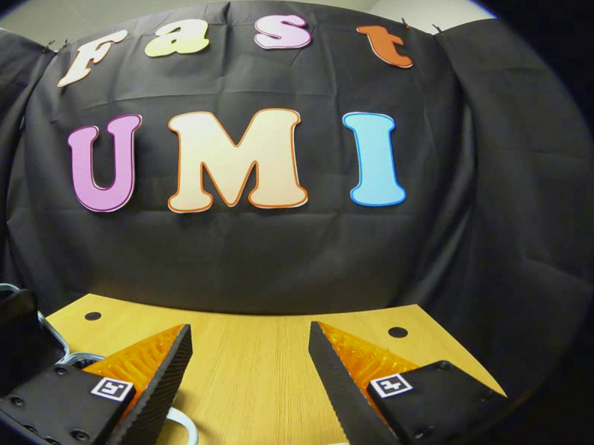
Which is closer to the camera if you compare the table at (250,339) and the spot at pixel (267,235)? The table at (250,339)
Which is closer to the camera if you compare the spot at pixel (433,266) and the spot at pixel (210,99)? The spot at pixel (210,99)
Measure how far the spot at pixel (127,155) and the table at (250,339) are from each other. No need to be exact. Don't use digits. Six hundred fifty-four millimetres
